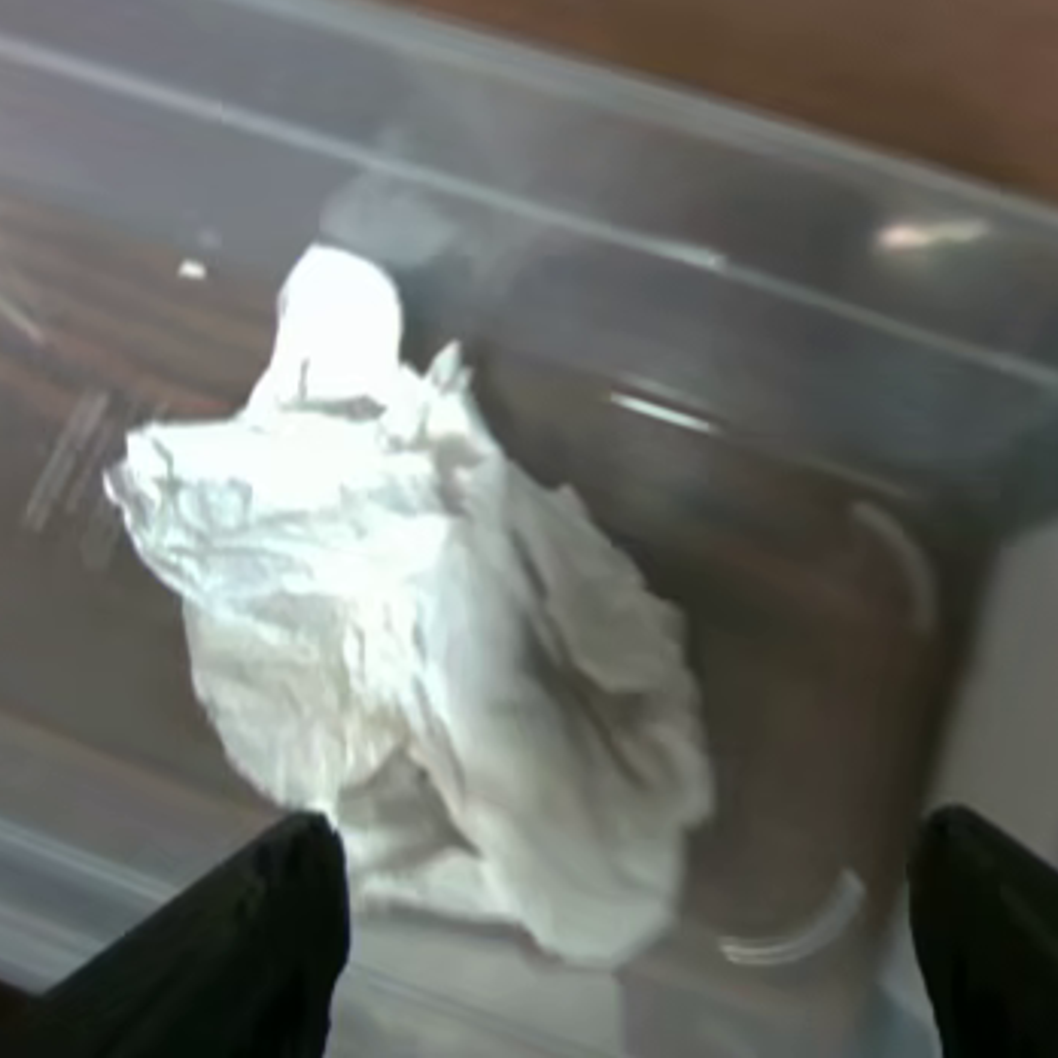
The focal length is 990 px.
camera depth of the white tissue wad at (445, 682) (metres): 0.180
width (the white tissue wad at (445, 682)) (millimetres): 82
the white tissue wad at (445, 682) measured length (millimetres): 131
